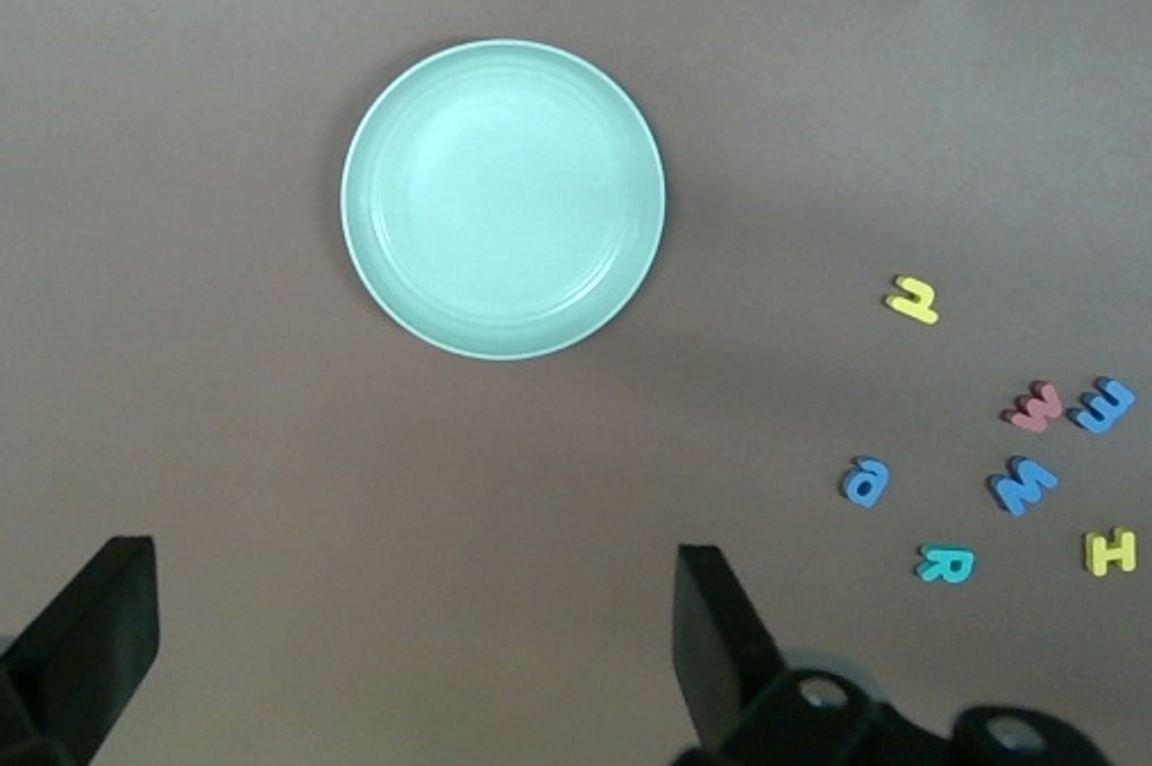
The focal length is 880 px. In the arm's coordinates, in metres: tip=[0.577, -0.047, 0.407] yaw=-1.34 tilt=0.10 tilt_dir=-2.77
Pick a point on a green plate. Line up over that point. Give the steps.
Green plate: at (504, 171)
Going straight down, the gripper lands at: (448, 232)
Offset right in the picture ≈ 0.037 m
Offset up in the picture ≈ 0.038 m
Picture right, in the arm's axes = (cos(yaw), sin(yaw)) = (cos(-1.34), sin(-1.34)) = (0.229, -0.973)
Picture up, in the arm's axes = (-sin(yaw), cos(yaw)) = (0.973, 0.229)
Move = offset right × picture right + offset up × picture up = 0.037 × (0.229, -0.973) + 0.038 × (0.973, 0.229) = (0.045, -0.027) m
Target = tip + move = (0.577, -0.047) + (0.045, -0.027) = (0.622, -0.074) m
Length of the move = √(0.045² + (-0.027)²) = 0.052 m
Lined up before the move (within 0.02 m)? 0.052 ≥ 0.02, so no
